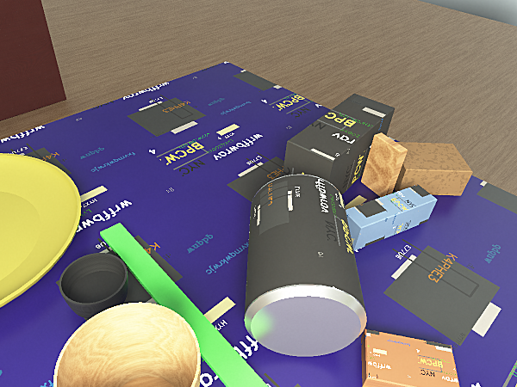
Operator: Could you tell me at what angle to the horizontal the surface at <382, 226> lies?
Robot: 90°
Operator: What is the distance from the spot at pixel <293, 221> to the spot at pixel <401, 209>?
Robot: 13 cm
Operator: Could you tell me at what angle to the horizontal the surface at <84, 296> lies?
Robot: 0°
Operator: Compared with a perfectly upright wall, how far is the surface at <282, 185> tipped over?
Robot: 65°
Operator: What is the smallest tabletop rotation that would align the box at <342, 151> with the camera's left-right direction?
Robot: 53°
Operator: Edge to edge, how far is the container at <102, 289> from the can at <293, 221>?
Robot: 9 cm
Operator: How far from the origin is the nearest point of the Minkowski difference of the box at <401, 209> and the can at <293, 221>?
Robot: 1 cm
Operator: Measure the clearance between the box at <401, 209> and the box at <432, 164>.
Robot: 2 cm
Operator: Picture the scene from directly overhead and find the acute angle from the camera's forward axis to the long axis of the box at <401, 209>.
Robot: 58°
